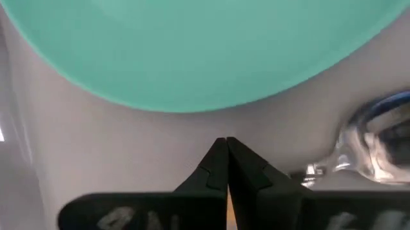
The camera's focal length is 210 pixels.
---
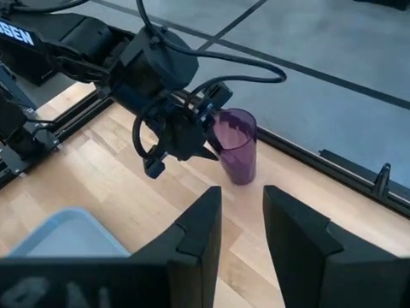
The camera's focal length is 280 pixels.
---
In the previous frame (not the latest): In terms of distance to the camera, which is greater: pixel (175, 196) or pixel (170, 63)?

pixel (170, 63)

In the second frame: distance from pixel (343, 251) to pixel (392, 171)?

170.2 centimetres

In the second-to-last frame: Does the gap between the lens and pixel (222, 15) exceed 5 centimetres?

yes

